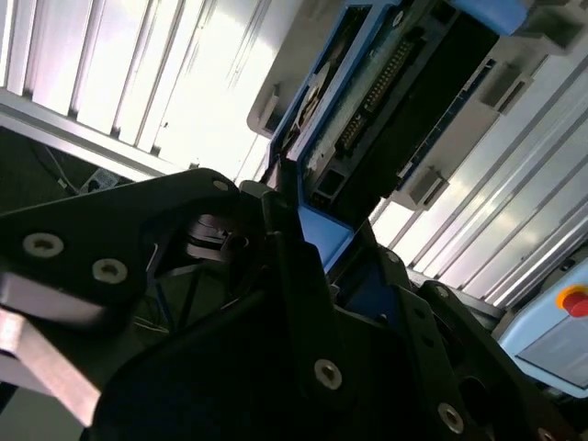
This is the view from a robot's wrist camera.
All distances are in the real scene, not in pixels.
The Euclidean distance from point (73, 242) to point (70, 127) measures 33.4 cm.
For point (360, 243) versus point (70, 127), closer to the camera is point (360, 243).
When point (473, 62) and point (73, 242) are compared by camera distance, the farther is point (473, 62).
